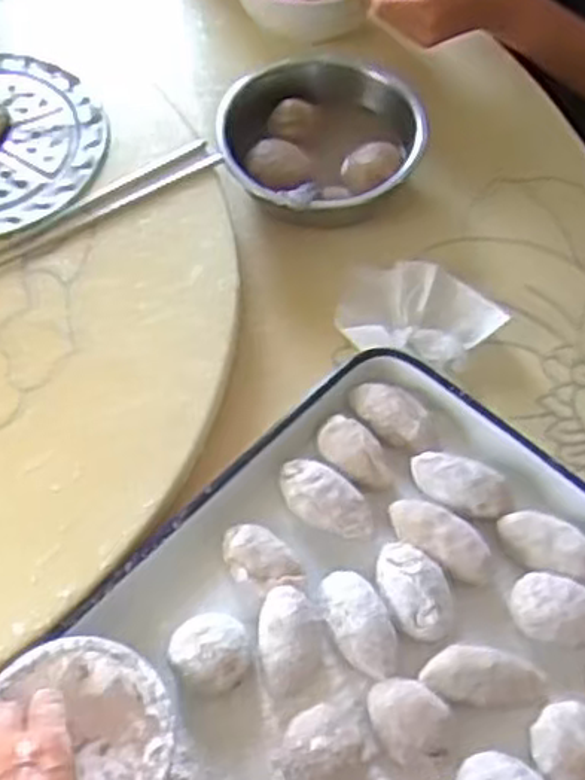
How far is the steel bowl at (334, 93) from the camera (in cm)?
77.5
